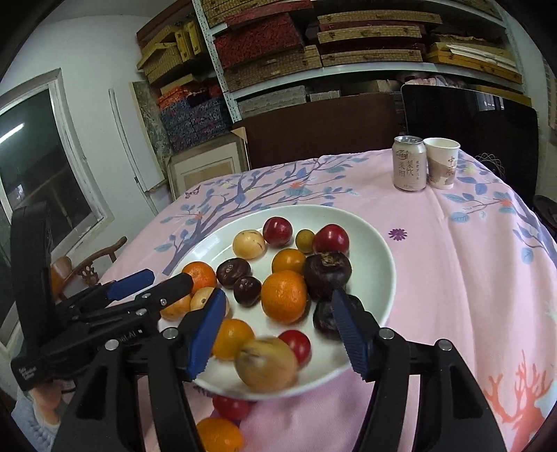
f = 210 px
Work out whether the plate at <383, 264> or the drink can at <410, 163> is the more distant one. drink can
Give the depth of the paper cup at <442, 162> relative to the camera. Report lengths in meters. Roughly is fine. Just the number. 0.27
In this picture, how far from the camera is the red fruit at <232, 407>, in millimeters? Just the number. 122
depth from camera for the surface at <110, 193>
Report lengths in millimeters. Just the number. 996
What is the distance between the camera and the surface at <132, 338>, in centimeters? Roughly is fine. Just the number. 9
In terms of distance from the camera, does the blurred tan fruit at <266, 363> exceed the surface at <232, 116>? No.
